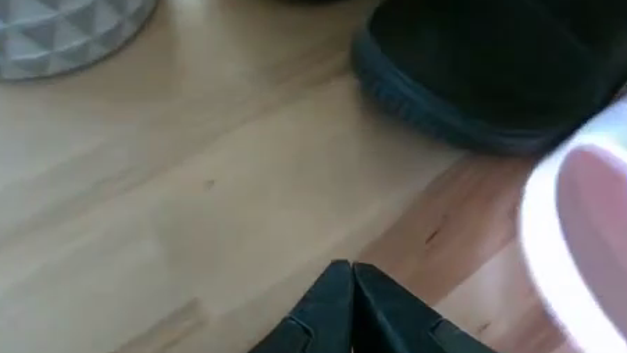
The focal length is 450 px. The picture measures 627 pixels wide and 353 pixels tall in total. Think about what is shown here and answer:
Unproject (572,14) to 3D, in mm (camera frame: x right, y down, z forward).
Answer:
(126, -79, 223)

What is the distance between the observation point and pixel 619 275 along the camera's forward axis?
0.179 meters

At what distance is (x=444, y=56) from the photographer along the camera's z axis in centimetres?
19.8

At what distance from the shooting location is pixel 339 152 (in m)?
0.205

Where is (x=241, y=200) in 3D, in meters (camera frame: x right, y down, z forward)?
(-0.030, 0.010, 0.190)

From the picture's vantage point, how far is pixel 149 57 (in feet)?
0.716

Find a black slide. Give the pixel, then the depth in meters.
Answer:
(523, 49), 0.210 meters

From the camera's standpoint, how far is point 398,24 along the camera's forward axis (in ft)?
0.671

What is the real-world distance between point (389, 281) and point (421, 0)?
0.166 m

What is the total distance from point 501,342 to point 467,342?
131 millimetres

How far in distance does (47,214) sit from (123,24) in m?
0.092

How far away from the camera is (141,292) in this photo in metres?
0.168

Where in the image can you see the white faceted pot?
[24, 9]

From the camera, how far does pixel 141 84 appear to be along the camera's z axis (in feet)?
0.691

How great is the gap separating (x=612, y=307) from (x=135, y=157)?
8.00 inches

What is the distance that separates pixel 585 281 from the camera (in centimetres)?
17.4
